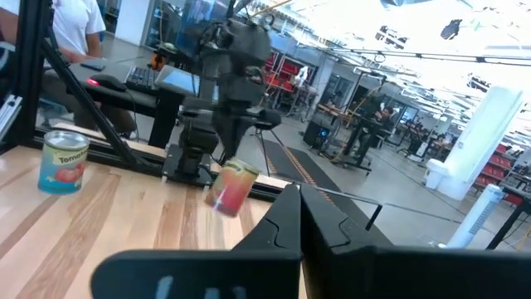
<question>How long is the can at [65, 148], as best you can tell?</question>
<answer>11.7 centimetres</answer>
